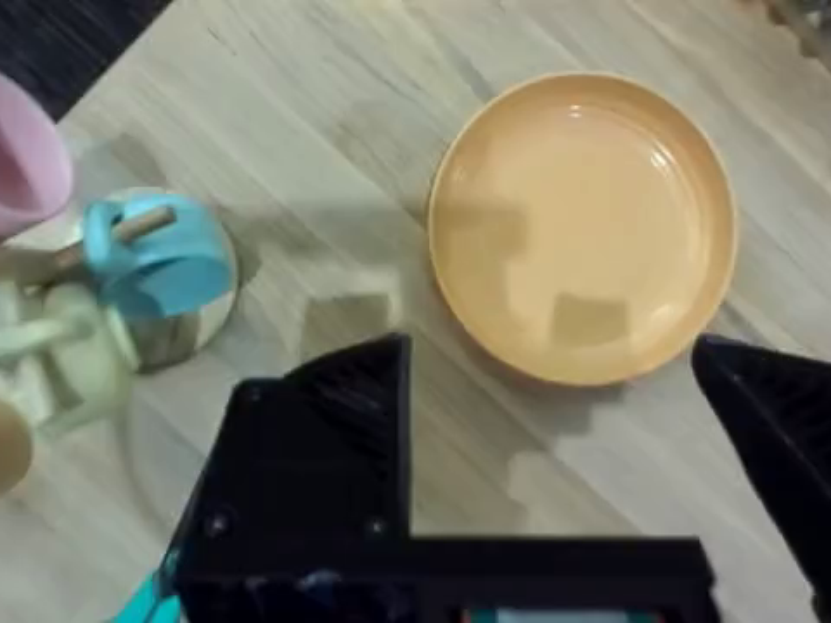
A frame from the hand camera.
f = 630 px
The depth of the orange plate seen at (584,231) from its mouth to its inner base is 2 cm.
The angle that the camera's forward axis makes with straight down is 3°.
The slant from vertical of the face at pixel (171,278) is 42°.
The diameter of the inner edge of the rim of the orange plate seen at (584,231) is 17 cm.
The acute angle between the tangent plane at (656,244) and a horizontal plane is 1°.
